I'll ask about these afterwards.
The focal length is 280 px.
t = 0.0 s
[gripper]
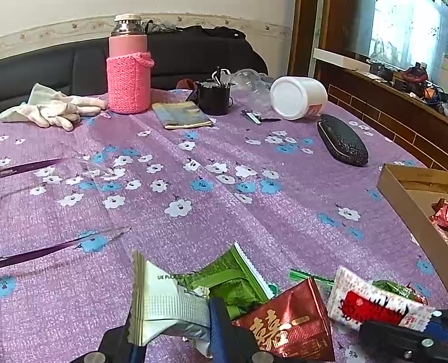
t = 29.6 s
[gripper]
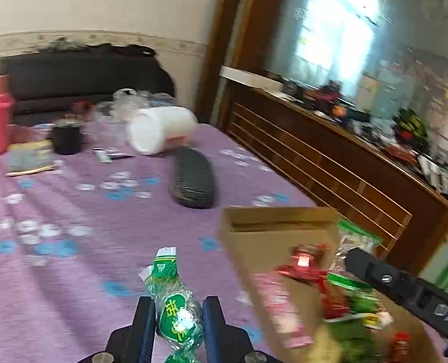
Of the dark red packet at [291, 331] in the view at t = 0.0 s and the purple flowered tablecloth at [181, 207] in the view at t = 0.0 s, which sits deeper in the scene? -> The purple flowered tablecloth.
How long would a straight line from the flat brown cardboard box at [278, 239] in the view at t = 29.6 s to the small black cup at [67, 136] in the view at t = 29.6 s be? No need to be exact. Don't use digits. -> Three hundred eighty-seven millimetres.
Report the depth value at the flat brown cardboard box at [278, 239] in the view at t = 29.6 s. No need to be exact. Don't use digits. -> Three hundred eighty-three millimetres.
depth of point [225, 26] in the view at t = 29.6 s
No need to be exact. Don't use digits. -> One thousand five hundred twenty-three millimetres.
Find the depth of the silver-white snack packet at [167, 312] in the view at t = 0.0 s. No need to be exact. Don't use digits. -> Eighty-eight millimetres.
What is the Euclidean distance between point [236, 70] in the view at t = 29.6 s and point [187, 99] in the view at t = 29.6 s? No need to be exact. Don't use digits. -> Six hundred forty-one millimetres.
